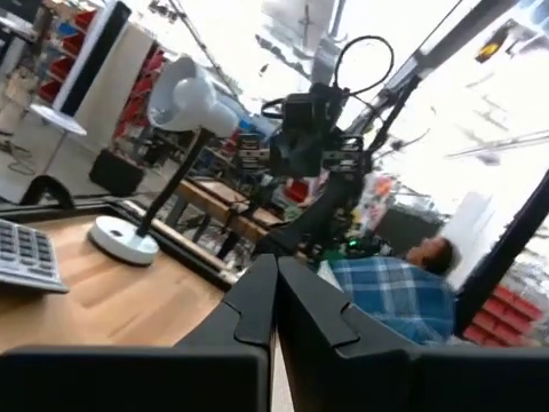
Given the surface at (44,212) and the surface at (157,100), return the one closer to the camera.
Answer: The surface at (44,212).
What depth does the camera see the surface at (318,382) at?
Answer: 0.067 m.
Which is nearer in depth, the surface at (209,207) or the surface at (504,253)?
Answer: The surface at (504,253).
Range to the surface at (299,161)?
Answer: 0.497 m.
